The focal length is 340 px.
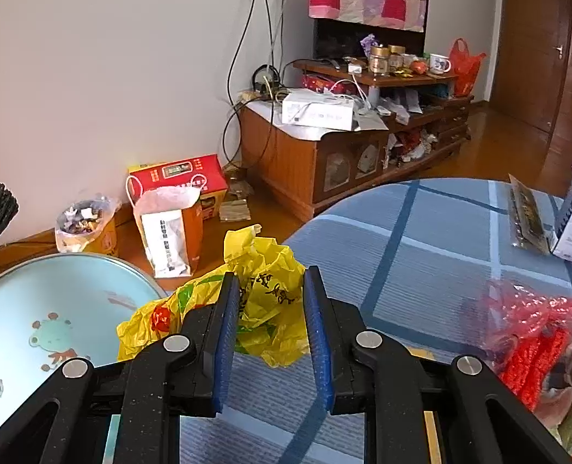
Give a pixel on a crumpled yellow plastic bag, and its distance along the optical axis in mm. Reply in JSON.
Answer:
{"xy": [266, 274], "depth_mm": 114}

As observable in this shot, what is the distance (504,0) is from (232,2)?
3463 mm

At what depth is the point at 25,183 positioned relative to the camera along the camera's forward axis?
97.5cm

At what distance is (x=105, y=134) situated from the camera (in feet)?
3.609

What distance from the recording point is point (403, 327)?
9.01 inches

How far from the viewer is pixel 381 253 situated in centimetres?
29.0

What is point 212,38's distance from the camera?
3.818 ft

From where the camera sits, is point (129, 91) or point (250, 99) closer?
point (129, 91)

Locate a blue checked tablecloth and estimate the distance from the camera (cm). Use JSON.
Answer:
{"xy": [408, 230], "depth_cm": 31.7}

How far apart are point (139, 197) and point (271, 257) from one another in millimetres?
1020

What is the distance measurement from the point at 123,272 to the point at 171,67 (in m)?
1.121

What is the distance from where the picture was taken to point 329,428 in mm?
166

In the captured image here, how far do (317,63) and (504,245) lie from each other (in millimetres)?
1353

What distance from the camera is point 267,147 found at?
1334 millimetres

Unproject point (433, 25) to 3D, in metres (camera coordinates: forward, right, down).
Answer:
(2.022, 1.152, -1.518)

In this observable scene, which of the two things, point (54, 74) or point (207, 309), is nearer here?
point (207, 309)

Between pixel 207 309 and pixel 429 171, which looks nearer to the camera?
pixel 207 309

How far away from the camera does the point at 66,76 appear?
2.935 feet

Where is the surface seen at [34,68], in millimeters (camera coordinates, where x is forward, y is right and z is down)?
(801, -853, -531)
